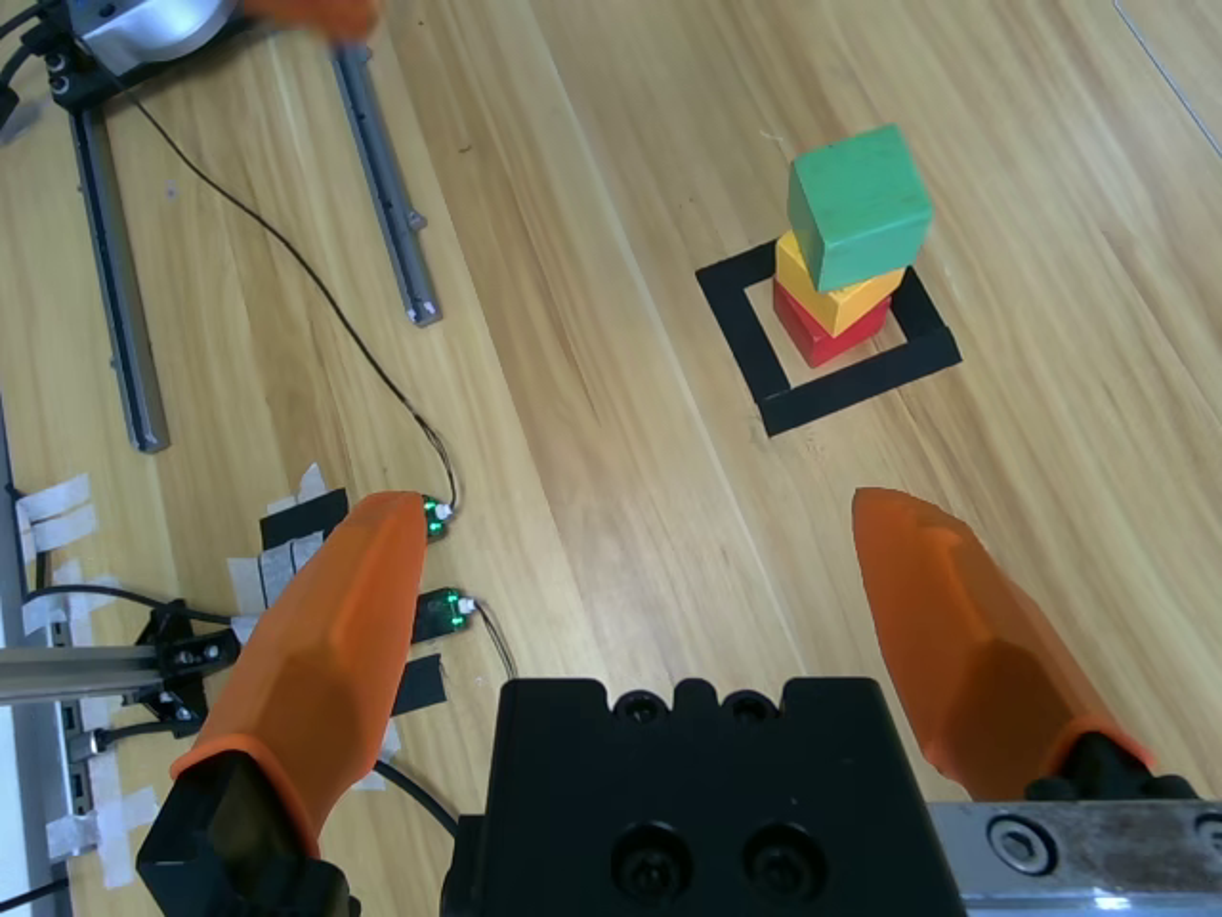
Tell me the width of the green cube located at x=860, y=199 in the real world.
A: 4.9 centimetres
B: 3.3 centimetres
-> A
i need the depth for the yellow cube located at x=837, y=310
A: 22.0 centimetres
B: 31.4 centimetres
-> B
